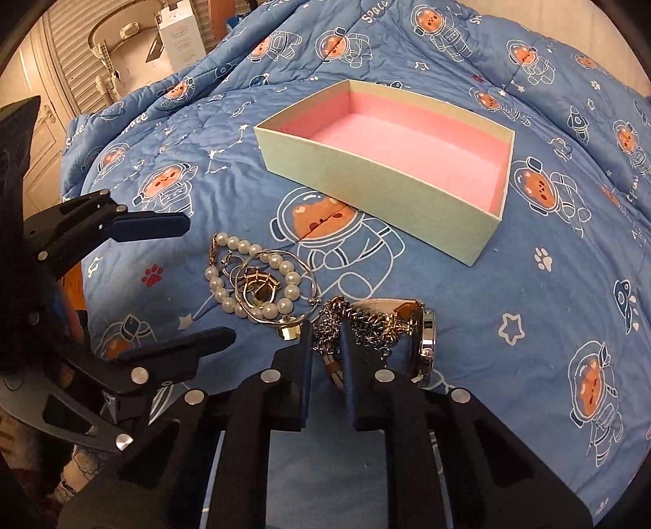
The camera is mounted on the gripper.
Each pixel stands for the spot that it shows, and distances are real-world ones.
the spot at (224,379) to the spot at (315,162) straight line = 0.155 m
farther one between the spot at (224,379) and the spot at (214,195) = The spot at (214,195)
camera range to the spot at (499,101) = 0.287 m
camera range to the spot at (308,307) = 0.145 m
